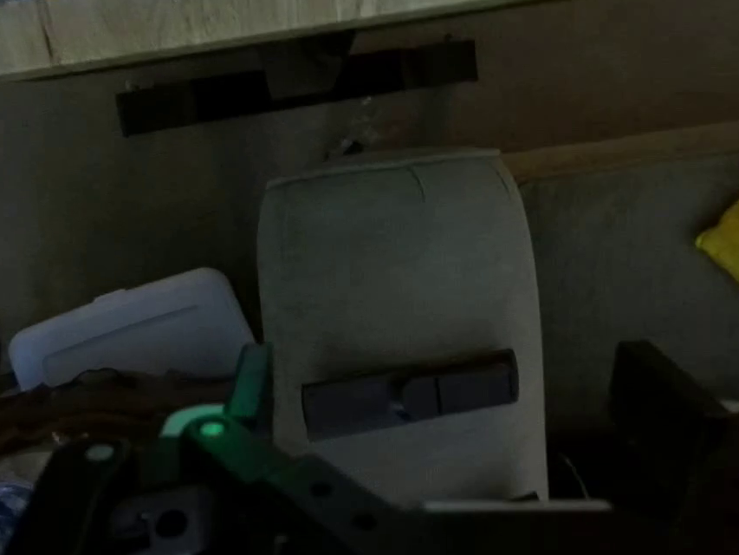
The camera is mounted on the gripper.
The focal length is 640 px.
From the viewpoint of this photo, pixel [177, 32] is 484 mm away.
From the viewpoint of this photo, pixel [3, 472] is 675 mm away.
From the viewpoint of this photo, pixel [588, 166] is 871 mm away.
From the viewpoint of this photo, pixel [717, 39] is 1200 mm away.
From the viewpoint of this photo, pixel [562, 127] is 1195 mm away.
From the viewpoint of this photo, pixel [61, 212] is 1142 mm away.
